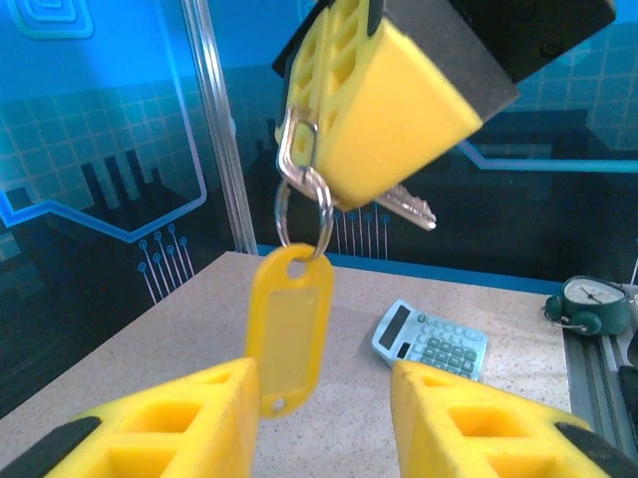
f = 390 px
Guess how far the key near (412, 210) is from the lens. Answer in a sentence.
That's 10.8 cm.
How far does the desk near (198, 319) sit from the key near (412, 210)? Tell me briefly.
Straight line: 66.4 cm.
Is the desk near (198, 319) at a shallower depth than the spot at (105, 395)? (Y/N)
N
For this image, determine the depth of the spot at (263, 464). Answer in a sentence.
I'd say 43.6 cm.
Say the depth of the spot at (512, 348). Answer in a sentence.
The depth is 55.1 cm.
